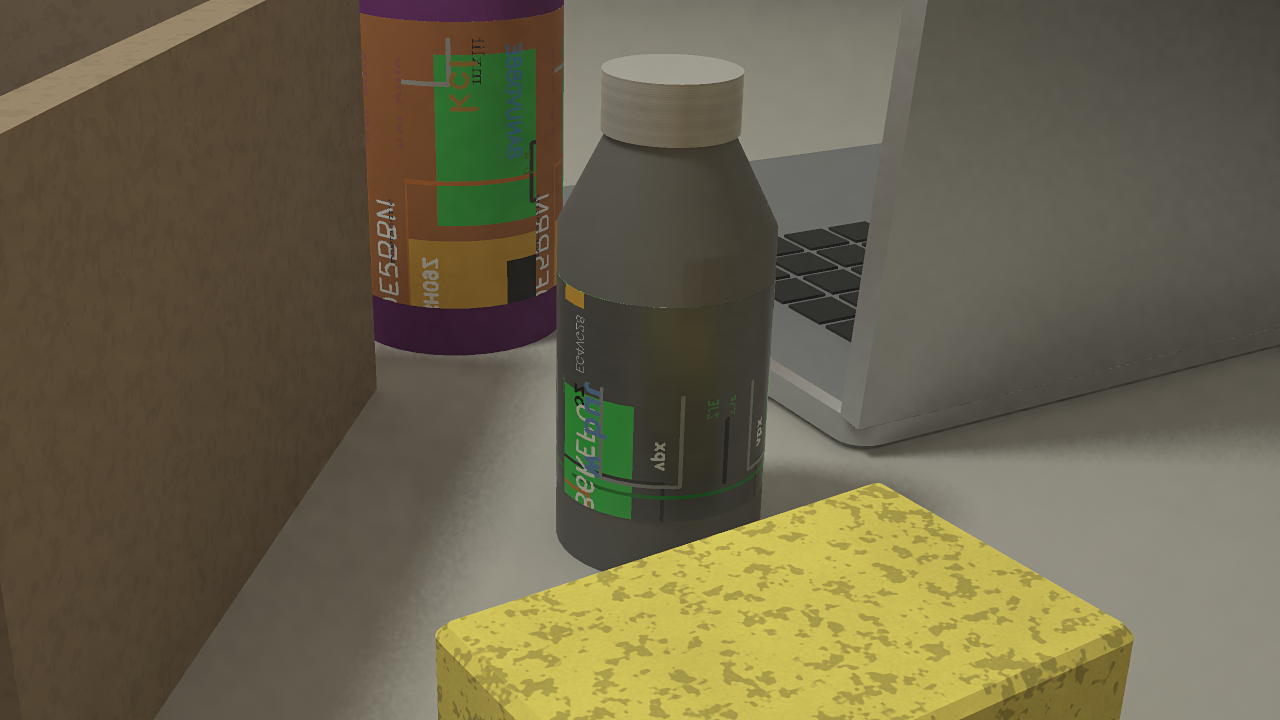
1. Guess how far the bottle at (662, 317) is from the lens.
About 31.8 cm.
2. Measure the surface at (698, 576) to the laptop at (1033, 215), straight line.
About 16.7 cm.
3. Is the laptop at (1033, 215) out past 80 cm from the camera?
No.
4. Range to the surface at (987, 13)?
About 35.7 cm.
5. Which of the surface at (944, 263) and the surface at (698, 576) is at the front, depth-wise?
The surface at (698, 576).
